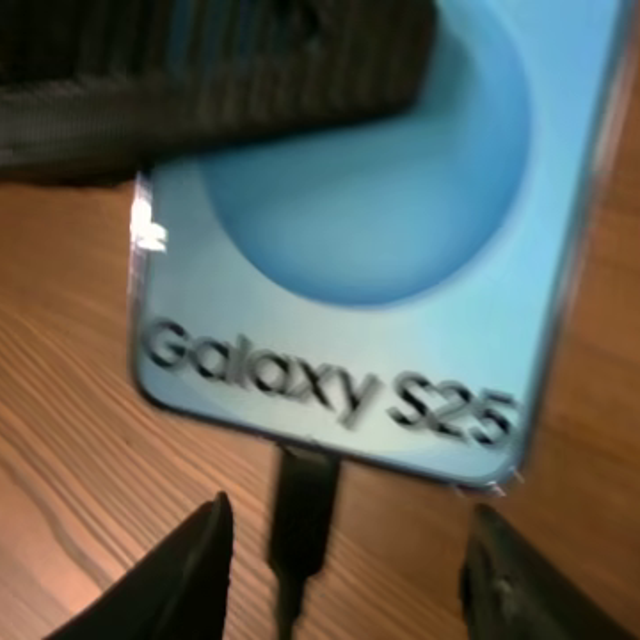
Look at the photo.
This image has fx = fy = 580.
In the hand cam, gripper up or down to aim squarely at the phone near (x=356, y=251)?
up
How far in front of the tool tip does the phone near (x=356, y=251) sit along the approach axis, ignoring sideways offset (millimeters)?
10
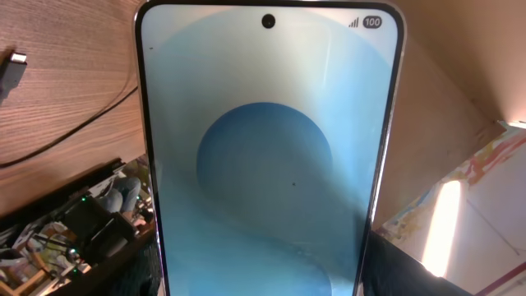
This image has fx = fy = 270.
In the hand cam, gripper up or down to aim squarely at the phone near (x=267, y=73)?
up
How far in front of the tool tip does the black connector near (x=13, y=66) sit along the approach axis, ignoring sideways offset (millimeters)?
129
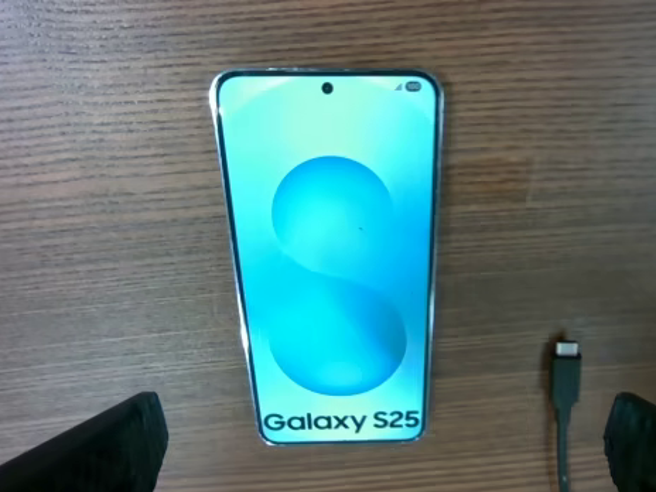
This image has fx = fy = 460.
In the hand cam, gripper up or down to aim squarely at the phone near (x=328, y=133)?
up
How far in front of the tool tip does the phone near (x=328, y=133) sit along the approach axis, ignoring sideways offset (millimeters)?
75
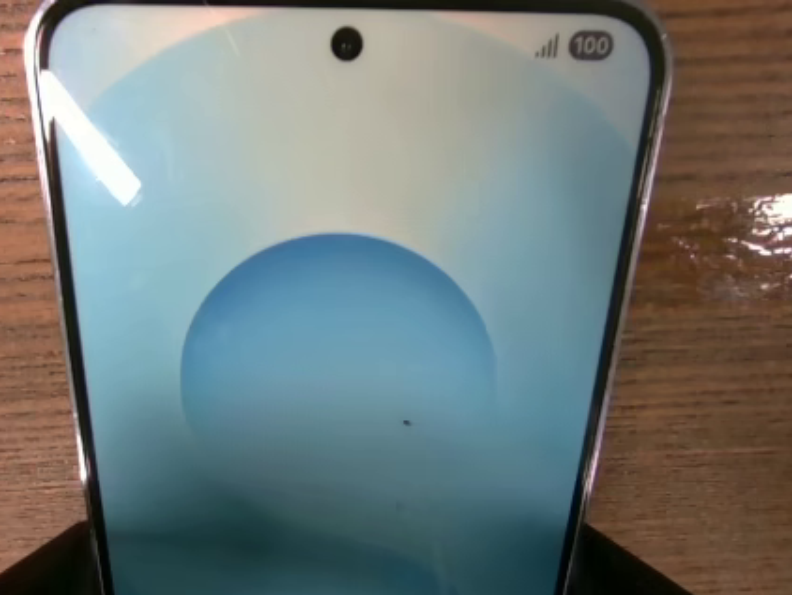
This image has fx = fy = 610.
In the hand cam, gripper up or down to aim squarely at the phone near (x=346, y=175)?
up
